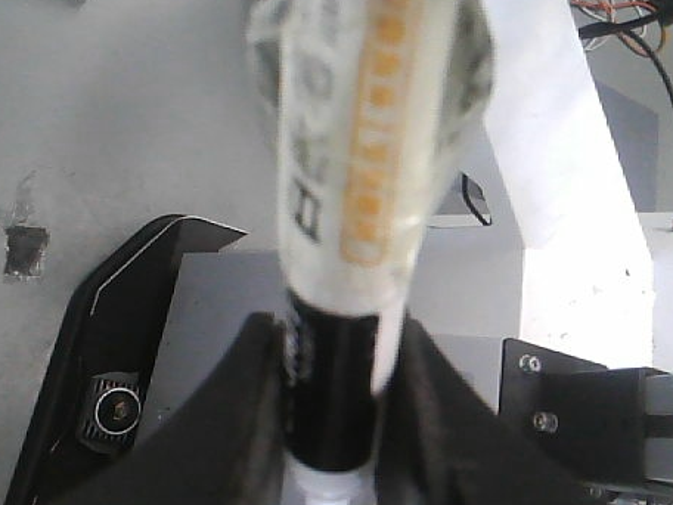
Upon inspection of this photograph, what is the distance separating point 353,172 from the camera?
0.083m

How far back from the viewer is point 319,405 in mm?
109

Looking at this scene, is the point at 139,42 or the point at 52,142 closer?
the point at 52,142

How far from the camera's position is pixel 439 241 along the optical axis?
54.4 centimetres

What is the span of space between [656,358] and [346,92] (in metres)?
0.512

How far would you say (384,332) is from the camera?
0.328 feet

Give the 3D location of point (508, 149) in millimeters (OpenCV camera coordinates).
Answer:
(109, -65, 458)

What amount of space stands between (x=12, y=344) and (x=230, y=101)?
0.477 m

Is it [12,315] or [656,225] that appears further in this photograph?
[12,315]

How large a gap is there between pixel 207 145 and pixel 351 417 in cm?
102.4

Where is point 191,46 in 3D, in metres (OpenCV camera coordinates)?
(-0.228, -0.322, 1.118)

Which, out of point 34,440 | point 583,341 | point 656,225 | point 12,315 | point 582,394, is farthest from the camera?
point 12,315

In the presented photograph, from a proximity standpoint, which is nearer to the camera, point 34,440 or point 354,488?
point 354,488

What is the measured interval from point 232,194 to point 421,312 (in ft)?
2.040

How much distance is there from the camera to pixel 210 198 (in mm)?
1082

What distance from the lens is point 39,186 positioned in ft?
3.167

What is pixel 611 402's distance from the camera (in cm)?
30.6

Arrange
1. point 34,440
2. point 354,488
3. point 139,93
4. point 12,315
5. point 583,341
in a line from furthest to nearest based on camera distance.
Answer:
1. point 139,93
2. point 12,315
3. point 34,440
4. point 583,341
5. point 354,488

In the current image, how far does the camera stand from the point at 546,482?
7.7 centimetres

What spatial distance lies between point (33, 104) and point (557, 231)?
77.0cm

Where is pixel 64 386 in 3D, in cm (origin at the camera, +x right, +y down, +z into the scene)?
(-30.3, 14.8, 82.2)

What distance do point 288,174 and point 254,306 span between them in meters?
0.648

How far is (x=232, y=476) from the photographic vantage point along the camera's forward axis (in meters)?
0.075
